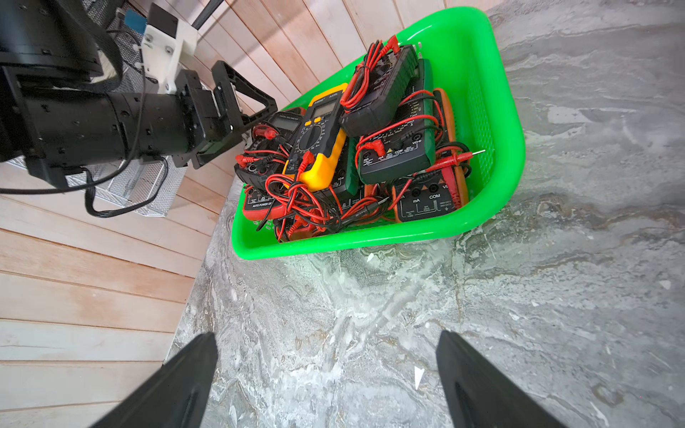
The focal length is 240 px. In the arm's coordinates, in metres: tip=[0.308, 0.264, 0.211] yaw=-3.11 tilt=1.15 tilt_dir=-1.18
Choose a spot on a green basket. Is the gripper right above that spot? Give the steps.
Green basket: at (453, 37)
Spot straight below the gripper: (458, 364)
Gap right in the picture ≈ 0.096 m, after correcting for the viewing angle (in raw pixels, the point is left of the landing spot)
Gap up in the picture ≈ 0.307 m
Picture right, in the arm's axes = (cos(yaw), sin(yaw)) = (cos(-3.11), sin(-3.11)) = (-1.000, -0.032)
Picture up, in the arm's axes = (-sin(yaw), cos(yaw)) = (0.032, -1.000)
Move = gap right × picture right + gap up × picture up = 0.096 × (-1.000, -0.032) + 0.307 × (0.032, -1.000) = (-0.086, -0.310) m
Goal = tip + move = (0.308, 0.264) + (-0.086, -0.310) = (0.222, -0.046) m
Distance to move = √((-0.086)² + (-0.310)²) = 0.322 m
Lined up (within 0.02 m)? 0.322 ≥ 0.02, so no
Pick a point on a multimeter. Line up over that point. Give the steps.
Multimeter: at (319, 137)
Spot straight below the gripper: (458, 364)
Gap right in the picture ≈ -0.068 m
Gap up in the picture ≈ 0.217 m
Picture right, in the arm's axes = (cos(yaw), sin(yaw)) = (cos(-3.11), sin(-3.11)) = (-1.000, -0.032)
Picture up, in the arm's axes = (-sin(yaw), cos(yaw)) = (0.032, -1.000)
Move = gap right × picture right + gap up × picture up = -0.068 × (-1.000, -0.032) + 0.217 × (0.032, -1.000) = (0.075, -0.215) m
Goal = tip + move = (0.308, 0.264) + (0.075, -0.215) = (0.383, 0.049) m
Distance to move = √(0.075² + (-0.215)²) = 0.228 m
Lined up before moving (within 0.02 m)? 0.228 ≥ 0.02, so no
